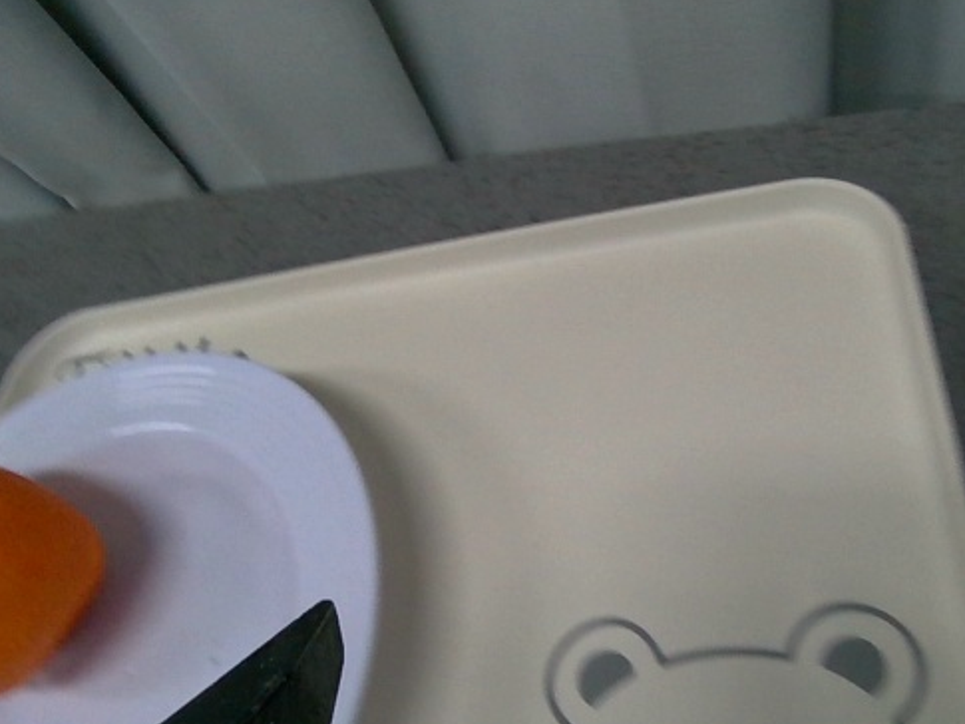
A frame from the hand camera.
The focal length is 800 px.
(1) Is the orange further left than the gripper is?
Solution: Yep.
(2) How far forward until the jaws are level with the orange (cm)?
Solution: 11.3 centimetres.
